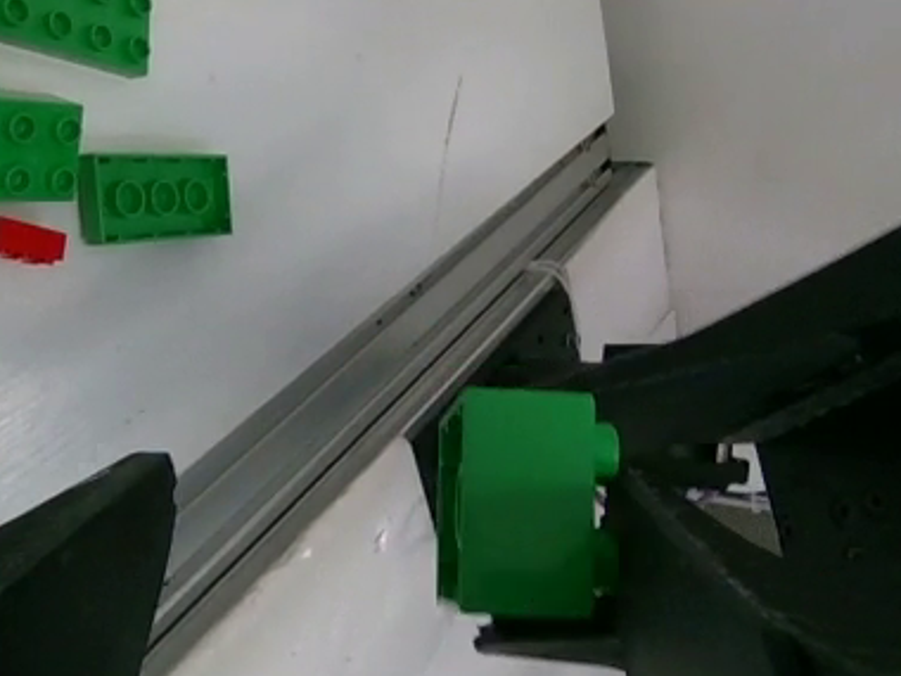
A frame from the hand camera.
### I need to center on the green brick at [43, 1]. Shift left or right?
Left.

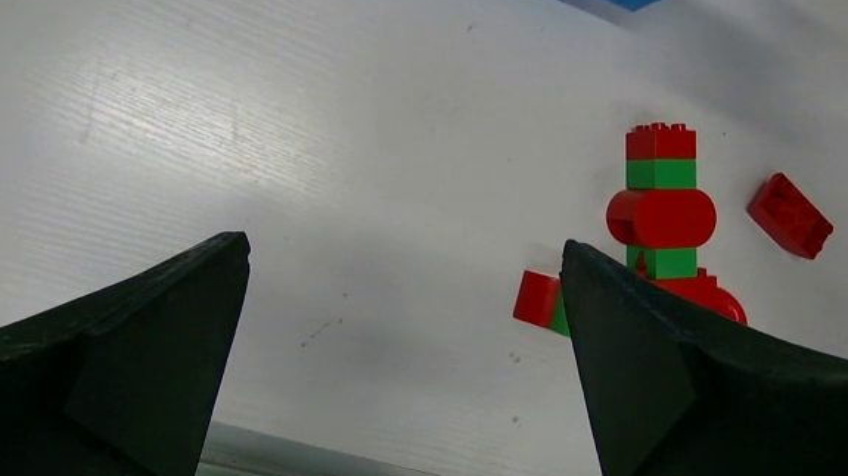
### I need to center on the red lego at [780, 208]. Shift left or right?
Right.

